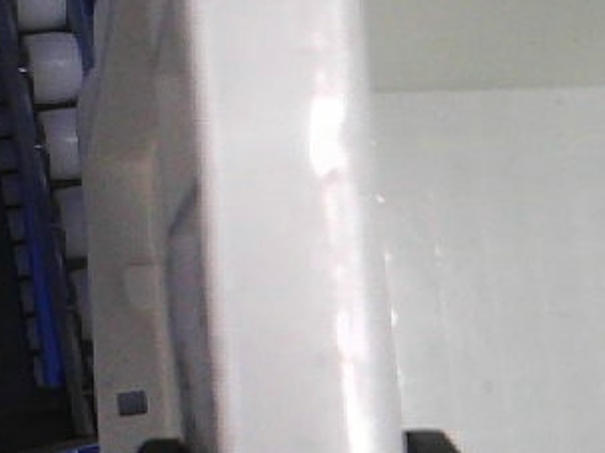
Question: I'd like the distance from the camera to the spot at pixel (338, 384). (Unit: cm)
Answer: It's roughly 8.7 centimetres from the lens.

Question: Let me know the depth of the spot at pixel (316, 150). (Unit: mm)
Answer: It's about 90 millimetres away.

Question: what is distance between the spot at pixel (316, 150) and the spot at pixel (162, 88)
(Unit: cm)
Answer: Best guess: 2.8 centimetres.

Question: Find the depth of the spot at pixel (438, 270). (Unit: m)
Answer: Roughly 0.315 metres.

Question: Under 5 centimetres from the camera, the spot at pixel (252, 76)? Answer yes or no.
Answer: No.

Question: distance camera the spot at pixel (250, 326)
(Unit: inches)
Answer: It's roughly 3.4 inches from the lens.

